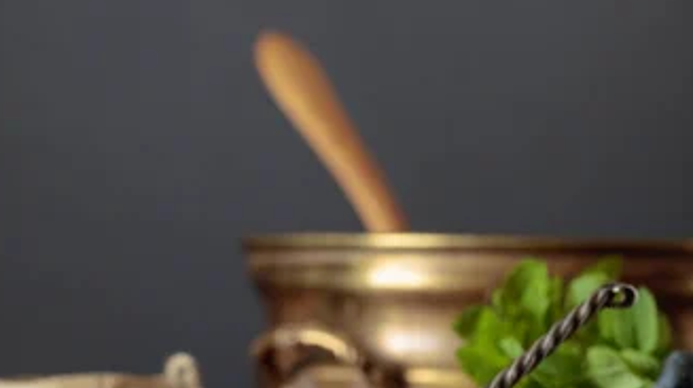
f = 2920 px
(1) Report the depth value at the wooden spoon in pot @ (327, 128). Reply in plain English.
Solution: Estimated at 42.1 inches.
